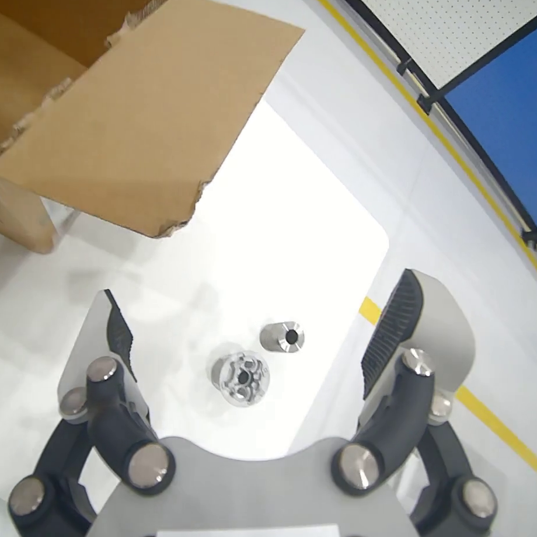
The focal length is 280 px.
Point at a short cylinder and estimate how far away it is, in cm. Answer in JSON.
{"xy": [282, 335], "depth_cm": 32.6}
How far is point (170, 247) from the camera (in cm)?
33.9
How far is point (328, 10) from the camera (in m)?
1.69
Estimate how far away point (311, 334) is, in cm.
39.6
